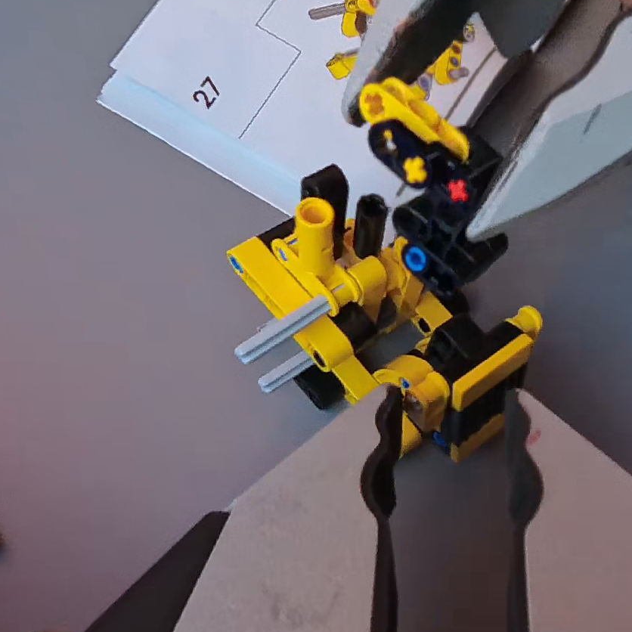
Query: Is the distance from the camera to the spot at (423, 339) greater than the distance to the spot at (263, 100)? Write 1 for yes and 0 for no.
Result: 0
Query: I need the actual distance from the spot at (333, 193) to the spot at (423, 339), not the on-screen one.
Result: roughly 55 millimeters
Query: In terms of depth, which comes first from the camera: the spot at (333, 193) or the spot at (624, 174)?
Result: the spot at (333, 193)
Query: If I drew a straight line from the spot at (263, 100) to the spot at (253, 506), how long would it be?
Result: roughly 153 millimeters
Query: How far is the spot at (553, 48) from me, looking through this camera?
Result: roughly 256 millimeters
